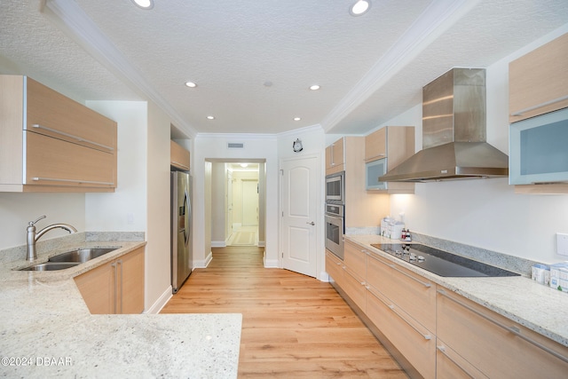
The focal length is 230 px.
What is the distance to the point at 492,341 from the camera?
3.63ft

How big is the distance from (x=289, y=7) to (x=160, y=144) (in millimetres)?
2124

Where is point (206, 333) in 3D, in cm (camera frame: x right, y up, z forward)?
(-26, -49, 77)

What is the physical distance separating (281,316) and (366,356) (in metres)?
0.97

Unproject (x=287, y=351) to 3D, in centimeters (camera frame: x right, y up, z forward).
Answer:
(4, -146, 206)

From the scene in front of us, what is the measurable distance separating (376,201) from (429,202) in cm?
74

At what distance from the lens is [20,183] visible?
4.79ft

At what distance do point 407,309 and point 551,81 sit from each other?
158 centimetres

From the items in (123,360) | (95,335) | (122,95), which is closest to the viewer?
(123,360)

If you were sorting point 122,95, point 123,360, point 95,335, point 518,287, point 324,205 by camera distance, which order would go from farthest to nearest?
point 324,205, point 122,95, point 518,287, point 95,335, point 123,360

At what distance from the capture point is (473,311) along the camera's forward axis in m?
1.19

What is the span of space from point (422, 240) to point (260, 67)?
2.37 m

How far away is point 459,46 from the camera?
1.52 metres

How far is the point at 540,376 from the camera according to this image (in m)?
0.93

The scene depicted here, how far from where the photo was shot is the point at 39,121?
154cm

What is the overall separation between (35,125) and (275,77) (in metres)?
1.84

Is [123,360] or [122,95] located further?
[122,95]

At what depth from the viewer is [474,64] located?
1.74 meters

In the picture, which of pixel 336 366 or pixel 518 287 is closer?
pixel 518 287

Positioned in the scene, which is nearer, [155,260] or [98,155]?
[98,155]

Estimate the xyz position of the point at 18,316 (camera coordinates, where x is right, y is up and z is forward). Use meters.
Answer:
(-1.04, -0.50, 0.89)

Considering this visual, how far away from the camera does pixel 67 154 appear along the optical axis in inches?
69.3

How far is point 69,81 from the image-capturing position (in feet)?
6.57
